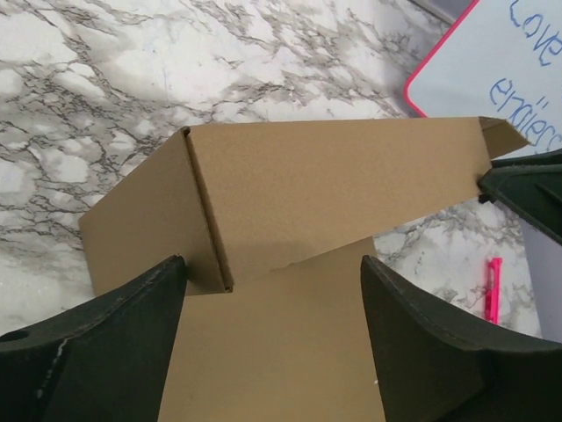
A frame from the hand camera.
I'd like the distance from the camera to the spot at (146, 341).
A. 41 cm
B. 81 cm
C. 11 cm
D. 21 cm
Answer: C
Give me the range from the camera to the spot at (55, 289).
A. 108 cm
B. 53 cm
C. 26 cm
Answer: C
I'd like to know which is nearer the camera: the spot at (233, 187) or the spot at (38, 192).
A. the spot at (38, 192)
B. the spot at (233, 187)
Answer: B
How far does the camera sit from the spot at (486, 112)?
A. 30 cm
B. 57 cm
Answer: B
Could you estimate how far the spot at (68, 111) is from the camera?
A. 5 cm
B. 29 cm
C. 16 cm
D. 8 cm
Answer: B
